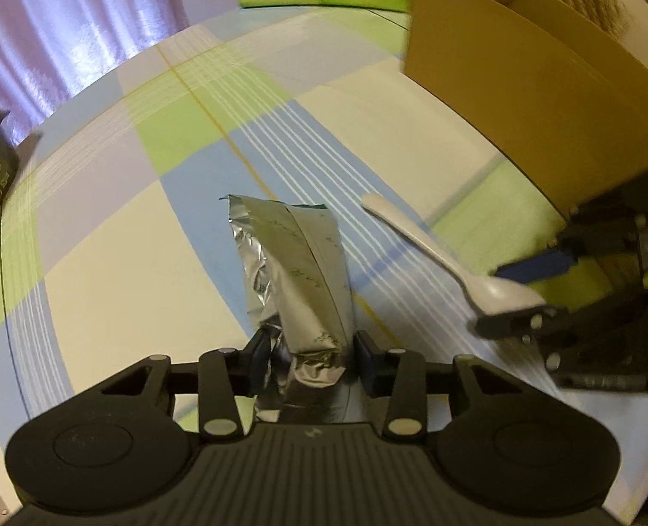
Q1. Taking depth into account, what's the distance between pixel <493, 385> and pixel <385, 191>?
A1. 0.171 m

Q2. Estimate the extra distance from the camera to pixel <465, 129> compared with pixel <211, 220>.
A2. 0.037 m

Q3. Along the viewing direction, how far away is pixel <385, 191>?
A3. 0.224 m

